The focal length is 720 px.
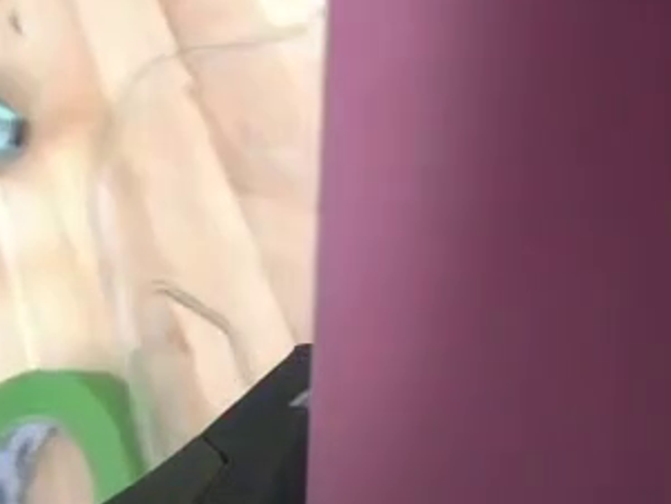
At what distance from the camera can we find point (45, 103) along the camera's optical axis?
1.237 feet

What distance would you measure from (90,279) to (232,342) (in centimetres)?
9.1

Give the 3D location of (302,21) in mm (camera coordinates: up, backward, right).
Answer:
(94, -295, -13)

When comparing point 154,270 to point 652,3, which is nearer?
point 652,3

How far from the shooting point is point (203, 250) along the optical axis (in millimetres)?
304

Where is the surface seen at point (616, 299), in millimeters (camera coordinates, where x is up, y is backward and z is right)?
(-3, -51, 20)

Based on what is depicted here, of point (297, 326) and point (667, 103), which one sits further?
point (297, 326)

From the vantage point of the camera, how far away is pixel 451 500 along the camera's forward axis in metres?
0.060

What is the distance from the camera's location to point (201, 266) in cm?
30.3

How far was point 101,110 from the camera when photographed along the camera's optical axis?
354 millimetres

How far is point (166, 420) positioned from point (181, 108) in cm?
13.5

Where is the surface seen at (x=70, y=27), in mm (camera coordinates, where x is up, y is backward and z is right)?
(115, -376, -135)

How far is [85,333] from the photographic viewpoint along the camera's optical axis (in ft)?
1.099

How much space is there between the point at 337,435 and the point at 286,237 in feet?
0.725

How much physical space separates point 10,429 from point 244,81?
0.181 m

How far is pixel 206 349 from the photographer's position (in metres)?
0.296

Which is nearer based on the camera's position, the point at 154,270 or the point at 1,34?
the point at 154,270

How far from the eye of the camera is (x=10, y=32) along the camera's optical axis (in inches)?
15.94

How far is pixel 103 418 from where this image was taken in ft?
0.941

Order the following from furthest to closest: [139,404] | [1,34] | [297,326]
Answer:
[1,34] → [139,404] → [297,326]

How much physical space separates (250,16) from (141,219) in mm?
101

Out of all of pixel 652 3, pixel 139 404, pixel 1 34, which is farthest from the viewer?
pixel 1 34
